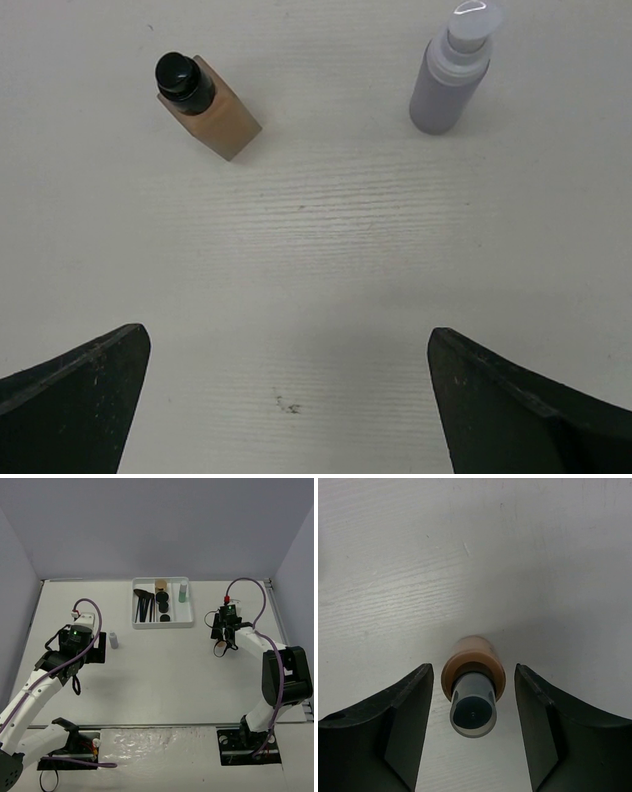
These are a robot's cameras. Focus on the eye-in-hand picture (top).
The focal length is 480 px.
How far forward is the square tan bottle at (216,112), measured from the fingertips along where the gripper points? ~13.6 centimeters
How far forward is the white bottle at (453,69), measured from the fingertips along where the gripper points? ~12.4 centimeters
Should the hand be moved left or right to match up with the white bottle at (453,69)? right
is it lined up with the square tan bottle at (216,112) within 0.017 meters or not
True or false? false
